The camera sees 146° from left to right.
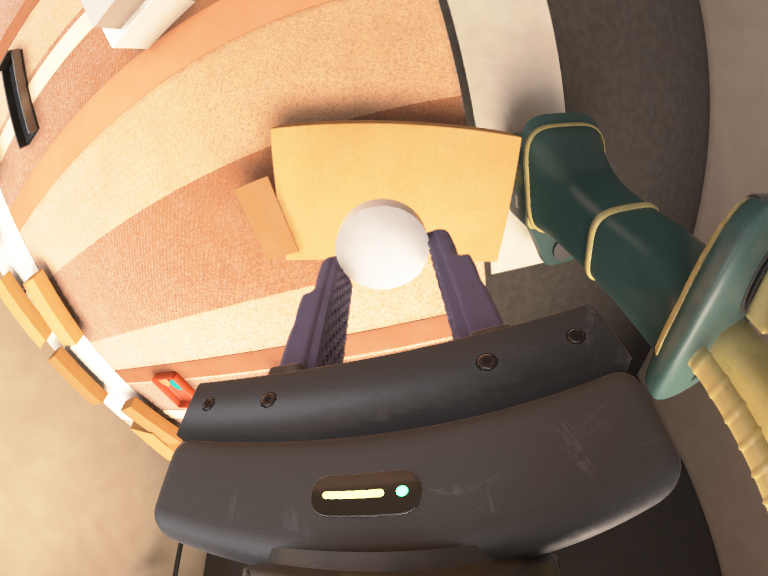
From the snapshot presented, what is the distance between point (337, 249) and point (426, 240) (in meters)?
0.042

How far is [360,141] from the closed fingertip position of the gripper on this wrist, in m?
0.223

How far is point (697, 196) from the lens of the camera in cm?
110.7

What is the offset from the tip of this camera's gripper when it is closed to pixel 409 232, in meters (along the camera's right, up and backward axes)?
(0.010, 0.011, 0.017)

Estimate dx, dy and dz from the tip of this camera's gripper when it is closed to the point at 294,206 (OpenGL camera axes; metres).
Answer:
(-0.114, 0.088, -0.205)

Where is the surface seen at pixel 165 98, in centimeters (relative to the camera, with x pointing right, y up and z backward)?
(-31.2, 27.0, -29.0)

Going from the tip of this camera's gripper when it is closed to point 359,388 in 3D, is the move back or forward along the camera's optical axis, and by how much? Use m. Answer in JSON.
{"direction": "back", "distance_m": 0.090}

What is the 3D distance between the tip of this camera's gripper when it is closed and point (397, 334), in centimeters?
41.6

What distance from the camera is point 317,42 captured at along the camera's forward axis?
0.909ft

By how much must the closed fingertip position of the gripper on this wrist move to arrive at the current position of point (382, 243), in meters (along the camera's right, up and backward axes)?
(-0.003, 0.006, 0.014)

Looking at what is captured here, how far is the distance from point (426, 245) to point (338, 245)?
0.041 metres

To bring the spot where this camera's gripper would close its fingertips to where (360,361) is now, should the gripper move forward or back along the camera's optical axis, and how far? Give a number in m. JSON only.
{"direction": "back", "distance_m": 0.084}

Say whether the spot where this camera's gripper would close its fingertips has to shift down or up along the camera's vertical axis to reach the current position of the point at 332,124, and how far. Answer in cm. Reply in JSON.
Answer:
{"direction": "up", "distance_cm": 16.9}

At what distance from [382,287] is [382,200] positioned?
0.143 ft

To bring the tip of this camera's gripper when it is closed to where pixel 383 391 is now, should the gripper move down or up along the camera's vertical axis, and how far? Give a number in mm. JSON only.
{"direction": "down", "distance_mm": 35}

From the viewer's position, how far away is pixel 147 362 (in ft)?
2.024

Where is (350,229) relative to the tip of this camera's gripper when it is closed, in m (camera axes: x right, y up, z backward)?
(-0.017, 0.012, 0.018)

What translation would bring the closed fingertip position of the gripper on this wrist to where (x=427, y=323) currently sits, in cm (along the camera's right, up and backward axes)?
(7.7, -7.9, -38.9)

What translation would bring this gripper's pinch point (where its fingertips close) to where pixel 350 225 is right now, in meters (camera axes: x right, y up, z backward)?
(-0.017, 0.014, 0.020)

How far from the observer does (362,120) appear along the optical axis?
1.095 ft
